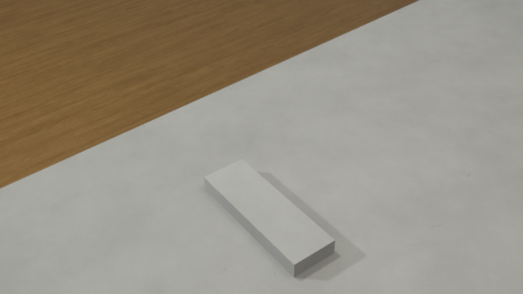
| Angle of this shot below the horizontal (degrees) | 38 |
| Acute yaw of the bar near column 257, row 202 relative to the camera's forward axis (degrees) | 35 |
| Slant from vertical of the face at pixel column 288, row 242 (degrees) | 90 |
